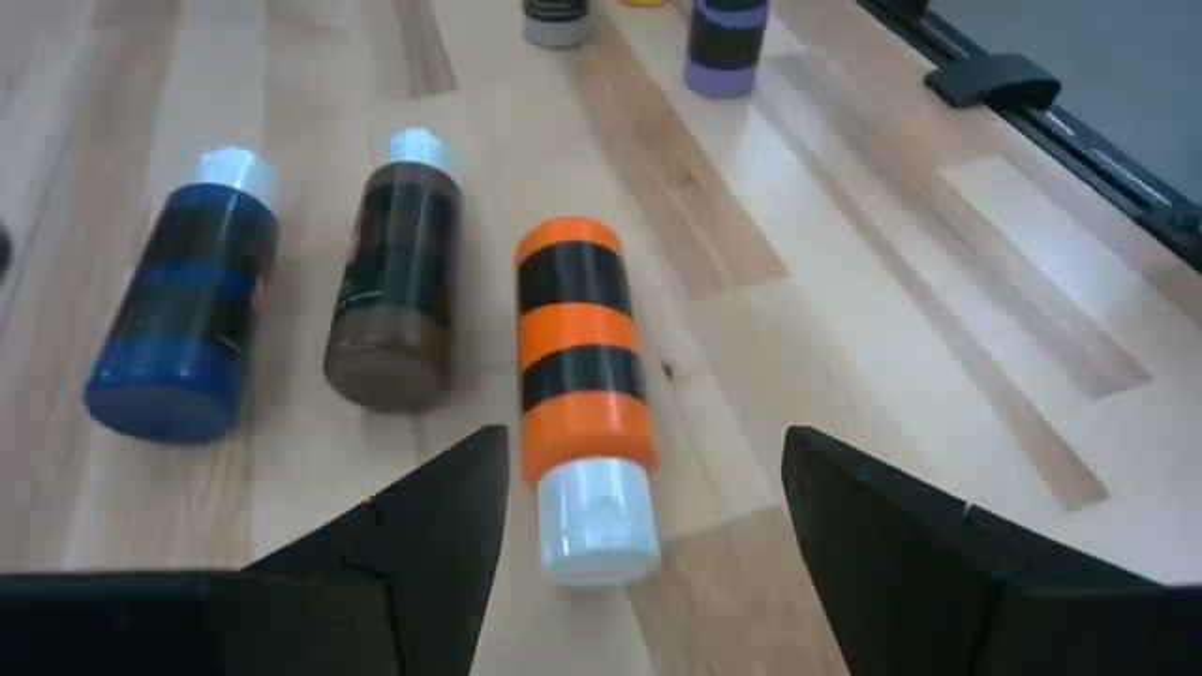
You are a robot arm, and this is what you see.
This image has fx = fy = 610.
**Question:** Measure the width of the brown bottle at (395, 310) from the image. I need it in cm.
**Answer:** 2.9 cm

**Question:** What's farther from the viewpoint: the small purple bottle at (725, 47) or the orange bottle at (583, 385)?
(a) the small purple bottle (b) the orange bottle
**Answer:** a

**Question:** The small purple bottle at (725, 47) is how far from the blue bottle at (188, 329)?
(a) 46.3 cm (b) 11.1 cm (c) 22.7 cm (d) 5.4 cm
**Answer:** c

